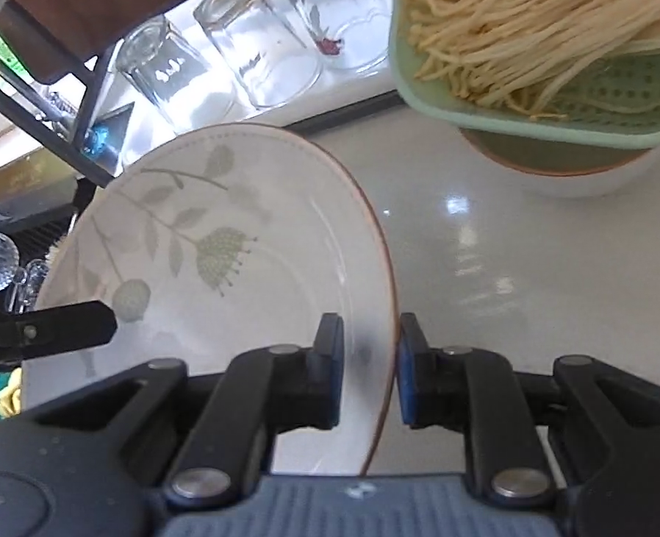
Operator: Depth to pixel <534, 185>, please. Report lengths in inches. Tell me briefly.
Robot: Pixel <534, 185> lies at roughly 8.6in from the camera.
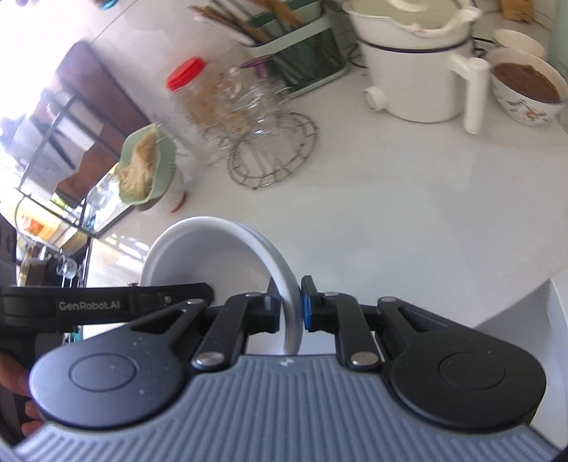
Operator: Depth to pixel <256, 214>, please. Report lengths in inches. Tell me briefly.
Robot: Pixel <256, 214> lies at roughly 15.6in from the camera.
